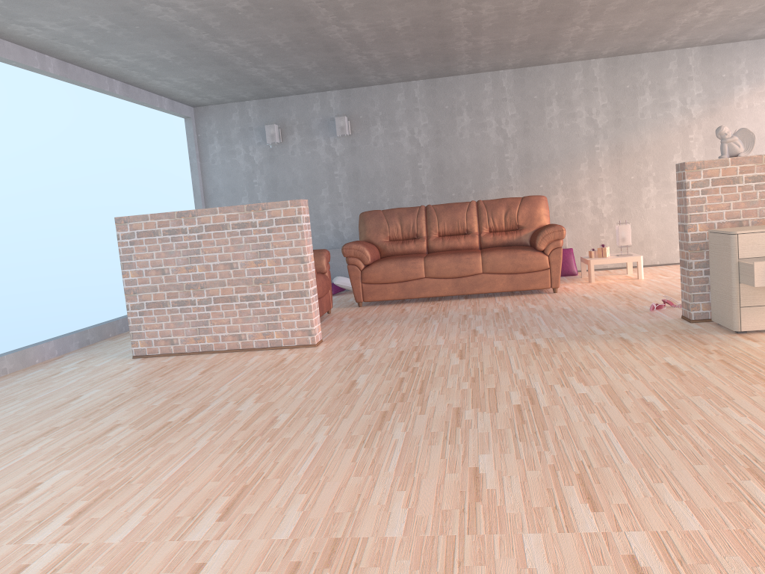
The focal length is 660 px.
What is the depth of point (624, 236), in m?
6.97
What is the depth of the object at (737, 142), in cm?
431.9
